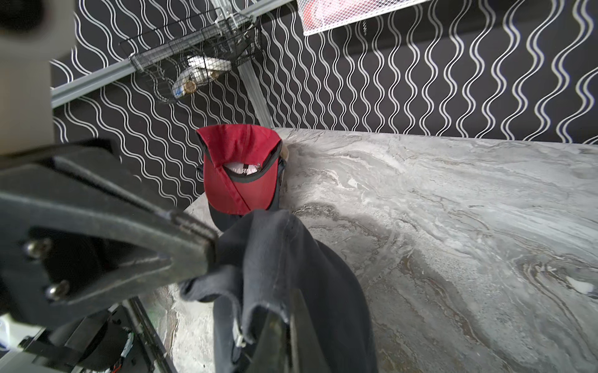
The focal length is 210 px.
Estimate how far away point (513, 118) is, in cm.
46.7
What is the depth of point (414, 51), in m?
0.499
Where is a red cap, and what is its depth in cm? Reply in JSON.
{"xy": [246, 144], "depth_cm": 53.9}
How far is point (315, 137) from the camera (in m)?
0.755
